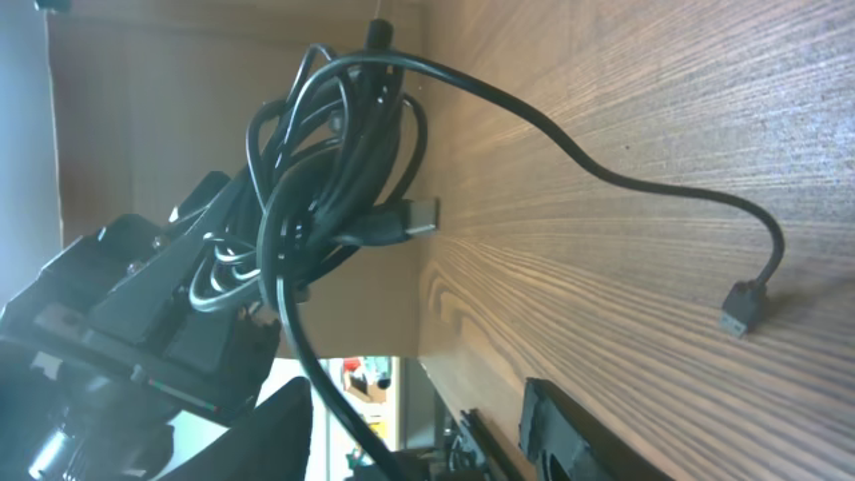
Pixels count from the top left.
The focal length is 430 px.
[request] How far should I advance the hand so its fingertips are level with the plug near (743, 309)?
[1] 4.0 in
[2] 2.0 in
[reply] 1
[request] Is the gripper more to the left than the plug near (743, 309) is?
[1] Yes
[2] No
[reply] 1
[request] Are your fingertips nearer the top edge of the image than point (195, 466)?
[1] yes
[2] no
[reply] 1
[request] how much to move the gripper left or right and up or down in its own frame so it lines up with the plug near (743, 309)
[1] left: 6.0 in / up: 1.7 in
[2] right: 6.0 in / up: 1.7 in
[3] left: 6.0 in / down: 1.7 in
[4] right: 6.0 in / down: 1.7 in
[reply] 4
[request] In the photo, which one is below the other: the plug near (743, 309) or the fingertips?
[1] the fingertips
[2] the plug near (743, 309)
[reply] 1
